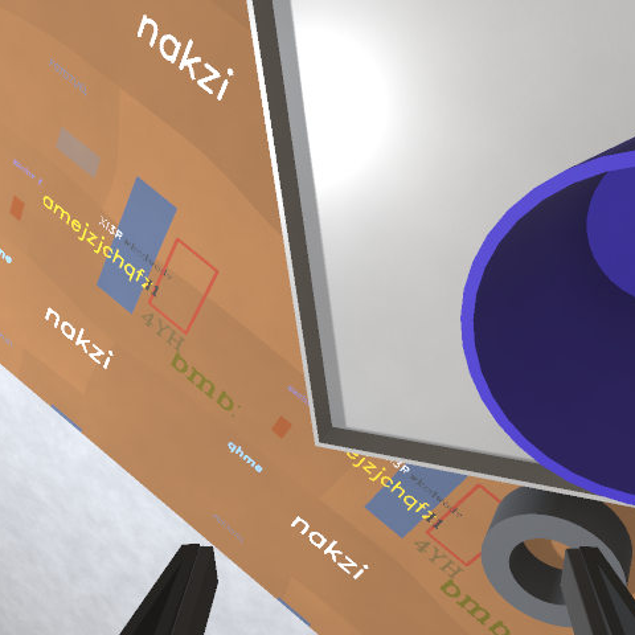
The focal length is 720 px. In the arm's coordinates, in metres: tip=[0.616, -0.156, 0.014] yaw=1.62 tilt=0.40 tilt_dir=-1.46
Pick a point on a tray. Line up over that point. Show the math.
Tray: pixel (447, 158)
Where the gripper would land: (531, 307)
Gap right in the picture ~ -0.042 m
Gap up in the picture ~ 0.023 m
Picture right, in the arm's axes = (cos(yaw), sin(yaw)) = (cos(1.62), sin(1.62)) = (-0.049, 0.999)
Picture up, in the arm's axes = (-sin(yaw), cos(yaw)) = (-0.999, -0.049)
Move = gap right * picture right + gap up * picture up = -0.042 * (-0.049, 0.999) + 0.023 * (-0.999, -0.049) = (-0.021, -0.043) m
New position = tip + move = (0.616, -0.156) + (-0.021, -0.043) = (0.595, -0.199) m
Distance to move = sqrt((-0.021)**2 + (-0.043)**2) = 0.048 m
Lined up before moving (within 0.02 m)? 0.048 >= 0.02, so no
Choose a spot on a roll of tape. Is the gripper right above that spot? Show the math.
Roll of tape: pixel (556, 523)
Where the gripper would land: (531, 307)
Gap right in the picture ~ 0.010 m
Gap up in the picture ~ -0.102 m
Picture right, in the arm's axes = (cos(yaw), sin(yaw)) = (cos(1.62), sin(1.62)) = (-0.049, 0.999)
Picture up, in the arm's axes = (-sin(yaw), cos(yaw)) = (-0.999, -0.049)
Move = gap right * picture right + gap up * picture up = 0.010 * (-0.049, 0.999) + (-0.102) * (-0.999, -0.049) = (0.101, 0.015) m
New position = tip + move = (0.616, -0.156) + (0.101, 0.015) = (0.717, -0.141) m
Distance to move = sqrt(0.101**2 + 0.015**2) = 0.102 m
Lined up (within 0.02 m)? 0.102 >= 0.02, so no
